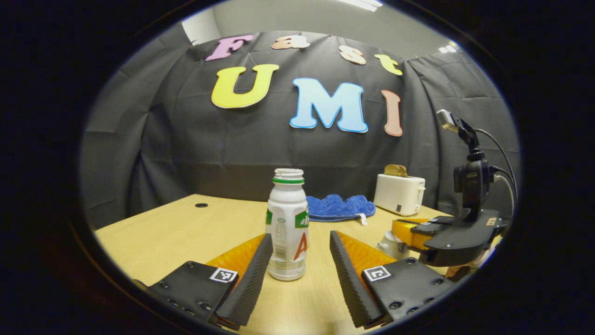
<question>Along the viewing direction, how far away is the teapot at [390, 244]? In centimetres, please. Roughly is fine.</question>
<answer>19 centimetres</answer>
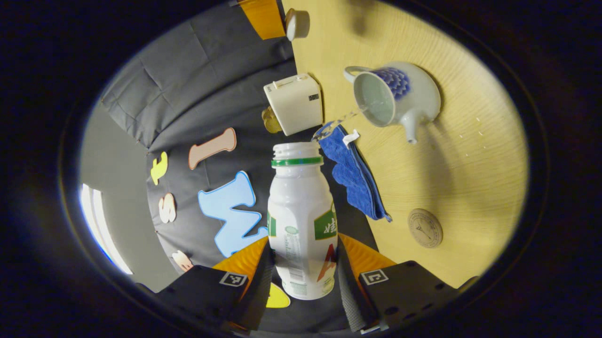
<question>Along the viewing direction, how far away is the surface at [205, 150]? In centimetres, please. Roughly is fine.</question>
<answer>62 centimetres</answer>
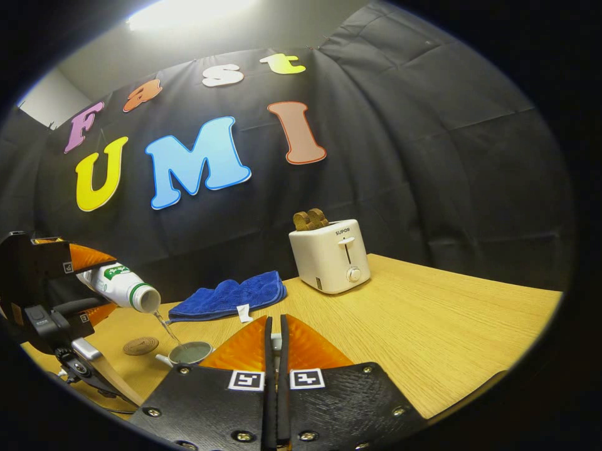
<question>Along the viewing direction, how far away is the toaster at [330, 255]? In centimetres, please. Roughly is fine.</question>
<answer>40 centimetres</answer>
